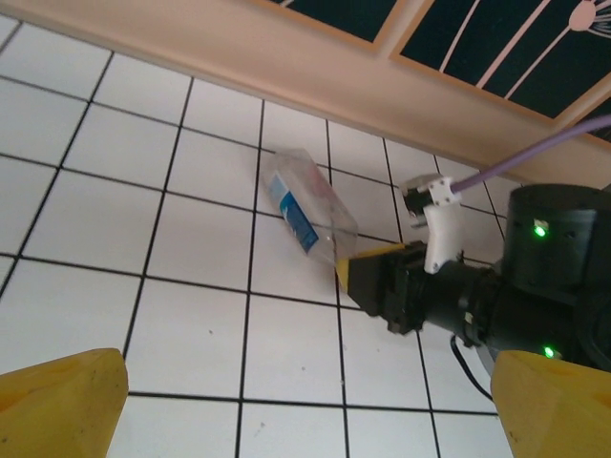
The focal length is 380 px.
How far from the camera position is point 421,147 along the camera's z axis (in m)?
0.628

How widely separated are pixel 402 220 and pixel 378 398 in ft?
0.792

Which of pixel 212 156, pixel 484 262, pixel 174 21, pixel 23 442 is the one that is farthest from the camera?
pixel 484 262

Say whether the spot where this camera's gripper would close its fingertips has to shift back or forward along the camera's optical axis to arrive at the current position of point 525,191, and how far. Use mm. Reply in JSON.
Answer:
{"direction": "forward", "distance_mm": 159}

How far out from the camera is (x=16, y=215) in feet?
1.082

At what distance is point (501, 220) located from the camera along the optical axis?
24.04 inches

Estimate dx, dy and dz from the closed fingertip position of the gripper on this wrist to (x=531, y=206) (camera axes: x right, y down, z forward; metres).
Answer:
(0.140, -0.050, 0.140)

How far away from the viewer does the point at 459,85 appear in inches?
22.50

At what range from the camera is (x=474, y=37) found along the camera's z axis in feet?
1.671

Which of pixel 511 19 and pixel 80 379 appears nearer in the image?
pixel 80 379

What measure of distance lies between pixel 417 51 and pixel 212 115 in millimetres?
299

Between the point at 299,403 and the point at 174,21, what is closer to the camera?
the point at 299,403

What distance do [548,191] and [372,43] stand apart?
0.362 m

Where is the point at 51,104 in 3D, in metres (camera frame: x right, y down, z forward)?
(-0.271, -0.136, 0.402)

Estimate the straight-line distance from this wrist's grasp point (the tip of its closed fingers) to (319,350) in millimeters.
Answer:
292

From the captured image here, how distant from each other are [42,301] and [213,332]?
140 mm

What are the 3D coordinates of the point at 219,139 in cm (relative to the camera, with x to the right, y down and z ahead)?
(-10.5, -11.3, 46.8)

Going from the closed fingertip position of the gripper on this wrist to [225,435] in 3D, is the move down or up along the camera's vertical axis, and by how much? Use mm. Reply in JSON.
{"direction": "down", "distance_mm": 131}

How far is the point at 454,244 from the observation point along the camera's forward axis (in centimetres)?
30.5

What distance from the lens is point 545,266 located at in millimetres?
234

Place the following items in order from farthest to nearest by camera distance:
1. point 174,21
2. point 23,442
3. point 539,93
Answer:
point 539,93 > point 174,21 > point 23,442

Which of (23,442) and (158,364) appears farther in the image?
(158,364)

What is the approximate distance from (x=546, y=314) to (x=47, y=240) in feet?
1.297

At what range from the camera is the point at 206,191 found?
0.421 metres

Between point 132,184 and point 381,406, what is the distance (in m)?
0.337

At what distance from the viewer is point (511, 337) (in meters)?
0.258

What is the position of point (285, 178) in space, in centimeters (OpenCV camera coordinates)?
(-2.0, -5.9, 42.8)
